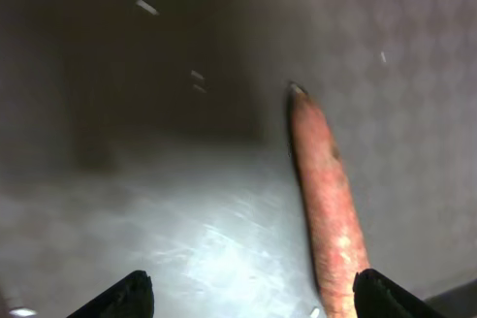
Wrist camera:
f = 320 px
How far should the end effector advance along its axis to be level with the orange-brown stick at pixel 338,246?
43 mm more.
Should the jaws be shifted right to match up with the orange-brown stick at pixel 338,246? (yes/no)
Yes.
